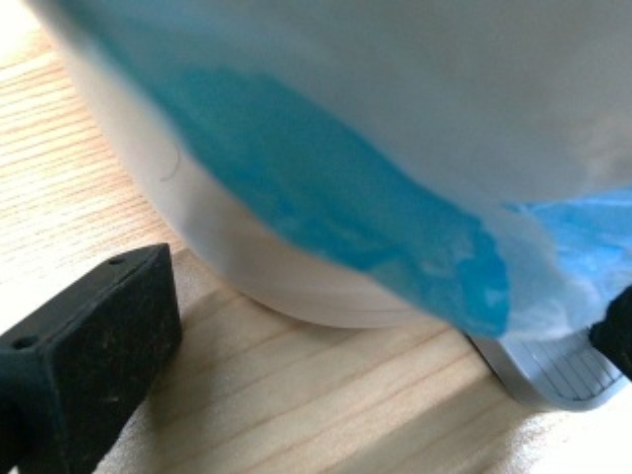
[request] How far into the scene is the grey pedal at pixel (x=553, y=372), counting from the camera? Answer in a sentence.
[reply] The depth of the grey pedal at pixel (x=553, y=372) is 91 millimetres.
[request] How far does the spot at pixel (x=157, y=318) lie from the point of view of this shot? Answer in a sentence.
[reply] In this image, the depth of the spot at pixel (x=157, y=318) is roughly 79 millimetres.
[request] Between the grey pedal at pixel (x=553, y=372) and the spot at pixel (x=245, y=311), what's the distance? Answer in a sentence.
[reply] In the real scene, the grey pedal at pixel (x=553, y=372) and the spot at pixel (x=245, y=311) are separated by 71 millimetres, point to point.
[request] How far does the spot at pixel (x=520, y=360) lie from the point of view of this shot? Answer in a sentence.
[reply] The scene depth at the spot at pixel (x=520, y=360) is 92 millimetres.
